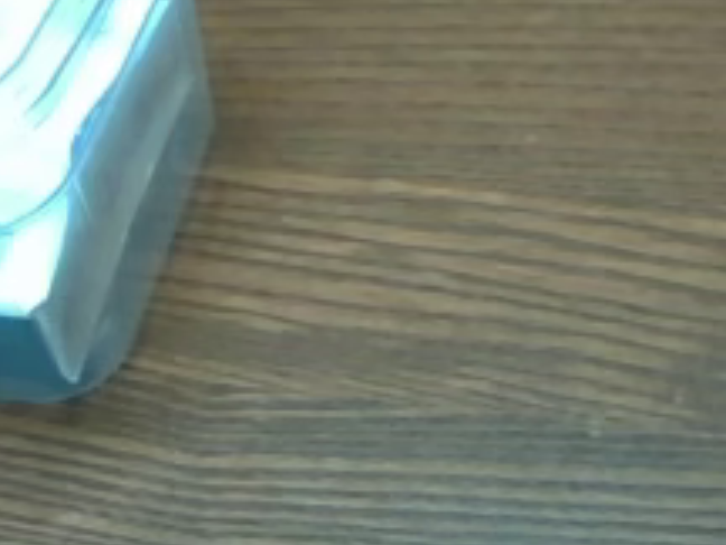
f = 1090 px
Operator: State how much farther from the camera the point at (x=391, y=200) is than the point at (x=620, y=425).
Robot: 5.1 centimetres
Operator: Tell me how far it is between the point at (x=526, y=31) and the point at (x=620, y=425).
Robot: 14.6 centimetres
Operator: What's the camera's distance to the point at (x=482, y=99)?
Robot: 32.3 centimetres
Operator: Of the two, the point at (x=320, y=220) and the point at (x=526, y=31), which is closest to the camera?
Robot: The point at (x=320, y=220)
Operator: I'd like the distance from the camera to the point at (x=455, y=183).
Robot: 30.2 centimetres
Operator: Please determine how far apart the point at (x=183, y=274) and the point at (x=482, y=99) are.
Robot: 10.4 centimetres
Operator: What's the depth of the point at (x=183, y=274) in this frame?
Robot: 28.8 centimetres
